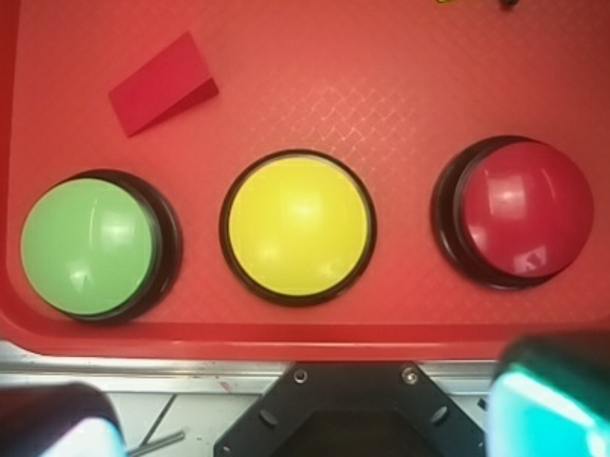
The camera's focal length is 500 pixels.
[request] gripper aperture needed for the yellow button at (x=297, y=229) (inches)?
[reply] Around 3.2 in
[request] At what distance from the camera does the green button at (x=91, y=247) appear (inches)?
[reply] Around 10.1 in
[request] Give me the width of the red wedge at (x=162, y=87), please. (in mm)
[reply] Around 34 mm
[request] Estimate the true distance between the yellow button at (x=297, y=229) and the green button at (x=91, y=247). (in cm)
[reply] Around 10.7 cm
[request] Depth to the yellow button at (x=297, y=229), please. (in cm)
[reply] Around 25.6 cm
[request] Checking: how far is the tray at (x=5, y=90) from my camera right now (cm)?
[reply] Around 29.1 cm
